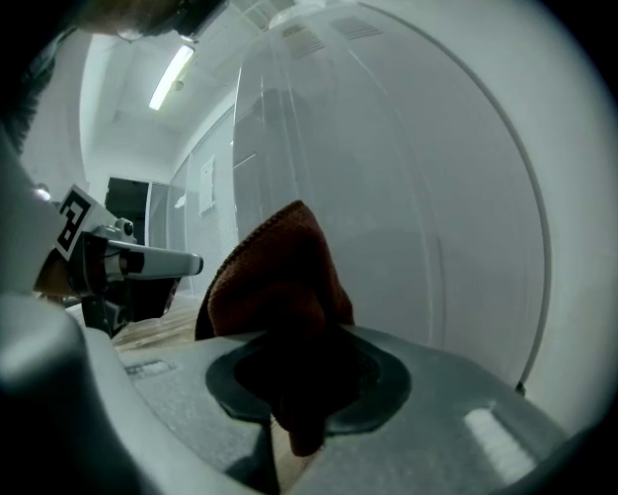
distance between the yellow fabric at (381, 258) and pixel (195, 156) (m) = no yellow fabric in this image
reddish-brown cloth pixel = (274, 282)
